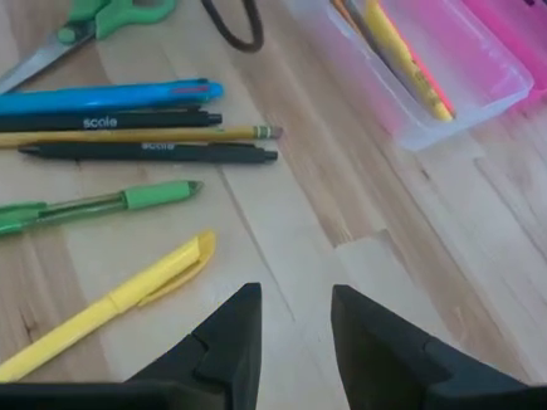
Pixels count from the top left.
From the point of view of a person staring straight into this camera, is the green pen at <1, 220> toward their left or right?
right
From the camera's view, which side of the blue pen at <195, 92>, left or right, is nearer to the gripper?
right
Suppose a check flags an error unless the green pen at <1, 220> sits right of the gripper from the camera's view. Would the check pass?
no
